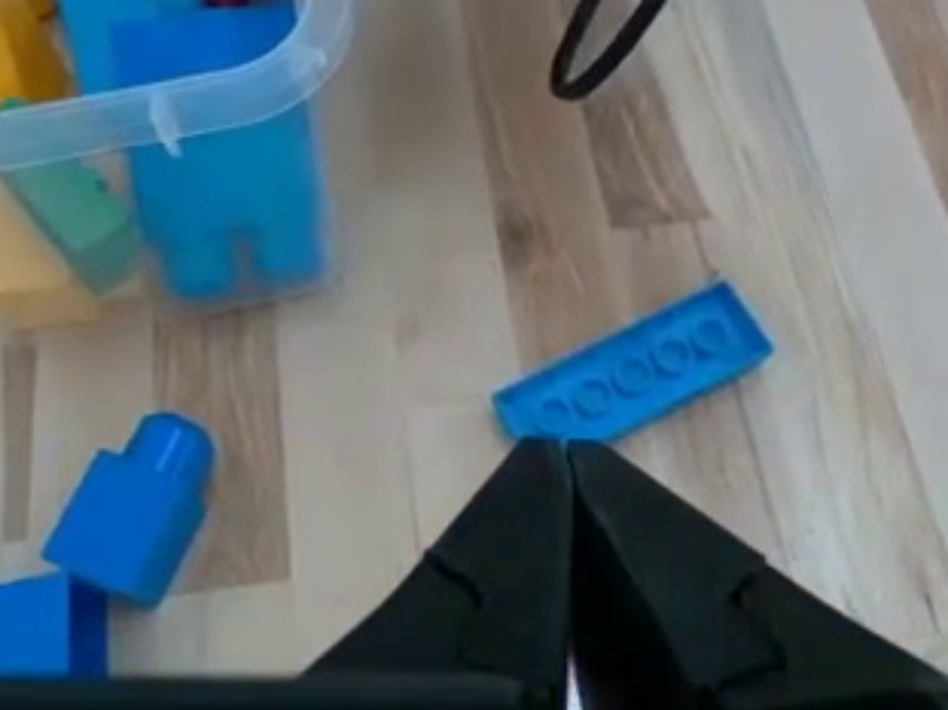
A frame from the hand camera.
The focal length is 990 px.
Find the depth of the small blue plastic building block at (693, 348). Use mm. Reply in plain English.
The distance from the camera to the small blue plastic building block at (693, 348) is 353mm.
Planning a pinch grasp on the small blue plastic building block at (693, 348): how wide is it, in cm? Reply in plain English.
In reality, the small blue plastic building block at (693, 348) is 3.2cm wide.
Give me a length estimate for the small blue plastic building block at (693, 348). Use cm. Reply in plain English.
The length of the small blue plastic building block at (693, 348) is about 9.7cm.
